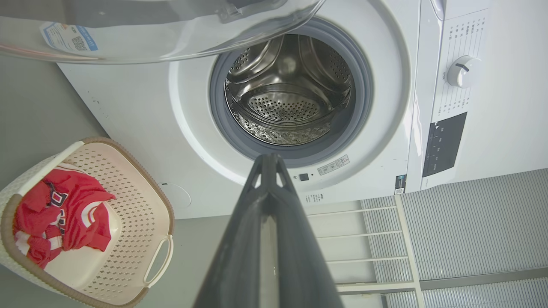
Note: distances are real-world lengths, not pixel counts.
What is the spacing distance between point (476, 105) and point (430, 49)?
190 millimetres

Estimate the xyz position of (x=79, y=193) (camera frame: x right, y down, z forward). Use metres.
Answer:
(-0.377, 0.091, 0.393)

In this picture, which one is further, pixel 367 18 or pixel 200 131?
pixel 200 131

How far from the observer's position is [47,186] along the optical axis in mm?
354

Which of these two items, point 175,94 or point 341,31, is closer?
point 341,31

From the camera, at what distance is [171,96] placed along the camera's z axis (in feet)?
1.47

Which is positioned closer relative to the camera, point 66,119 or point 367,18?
point 367,18

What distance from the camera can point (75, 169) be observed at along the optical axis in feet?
1.33

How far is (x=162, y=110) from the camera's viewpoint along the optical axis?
47.0 centimetres

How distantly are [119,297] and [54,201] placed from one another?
217mm

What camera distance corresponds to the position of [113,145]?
0.41m

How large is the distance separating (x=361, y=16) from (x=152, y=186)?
562 millimetres

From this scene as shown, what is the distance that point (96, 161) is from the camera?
0.43 meters

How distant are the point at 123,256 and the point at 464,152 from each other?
0.86 metres

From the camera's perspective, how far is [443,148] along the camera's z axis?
18.76 inches

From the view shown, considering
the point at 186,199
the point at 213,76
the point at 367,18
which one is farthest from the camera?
the point at 186,199

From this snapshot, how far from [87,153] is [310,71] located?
27.58 inches

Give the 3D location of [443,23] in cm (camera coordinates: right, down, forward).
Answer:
(28.9, -21.1, 34.0)

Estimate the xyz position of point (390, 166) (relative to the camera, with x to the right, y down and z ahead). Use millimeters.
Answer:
(280, 46, 496)

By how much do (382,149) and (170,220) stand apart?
542 mm

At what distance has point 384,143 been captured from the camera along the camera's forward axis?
1.553 feet

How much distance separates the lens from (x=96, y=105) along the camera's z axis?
19.00 inches

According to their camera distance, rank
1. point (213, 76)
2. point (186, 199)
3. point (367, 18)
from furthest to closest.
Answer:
point (186, 199)
point (213, 76)
point (367, 18)
